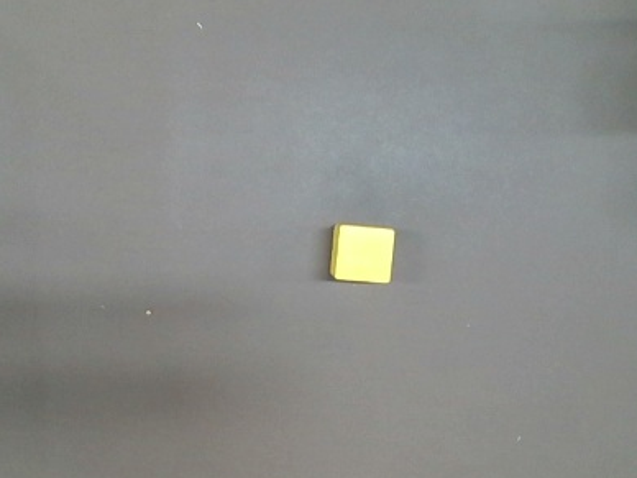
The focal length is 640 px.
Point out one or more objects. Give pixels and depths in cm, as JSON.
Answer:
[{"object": "block", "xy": [363, 253], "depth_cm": 57.4}]

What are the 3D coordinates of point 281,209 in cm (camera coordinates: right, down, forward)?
(-3.7, -2.7, 61.3)

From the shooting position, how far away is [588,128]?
2.065 ft

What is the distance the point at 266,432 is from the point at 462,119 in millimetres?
357

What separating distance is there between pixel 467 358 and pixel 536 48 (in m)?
0.300

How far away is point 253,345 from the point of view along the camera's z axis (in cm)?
61.6

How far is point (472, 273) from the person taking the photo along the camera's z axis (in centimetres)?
62.9

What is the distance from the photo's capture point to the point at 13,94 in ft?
1.931

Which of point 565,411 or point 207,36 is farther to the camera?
point 565,411

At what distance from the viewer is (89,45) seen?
0.592m

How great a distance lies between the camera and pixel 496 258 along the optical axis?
2.066ft

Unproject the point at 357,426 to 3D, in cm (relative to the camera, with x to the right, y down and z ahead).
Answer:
(3.8, 18.7, 62.7)

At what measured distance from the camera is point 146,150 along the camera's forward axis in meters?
0.600

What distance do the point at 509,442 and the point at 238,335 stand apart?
29.2cm

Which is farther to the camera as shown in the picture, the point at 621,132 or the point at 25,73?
the point at 621,132

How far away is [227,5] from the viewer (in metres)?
0.600

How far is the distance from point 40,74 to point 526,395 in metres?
0.563
